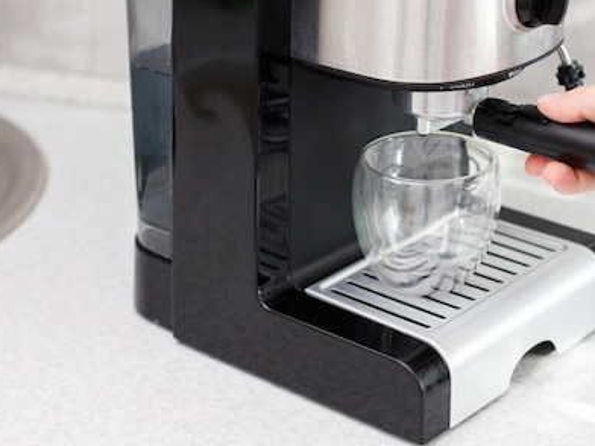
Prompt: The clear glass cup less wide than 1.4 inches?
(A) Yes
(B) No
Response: (B) No

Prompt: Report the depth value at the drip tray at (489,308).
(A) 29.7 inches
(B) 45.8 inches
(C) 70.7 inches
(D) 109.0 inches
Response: (B) 45.8 inches

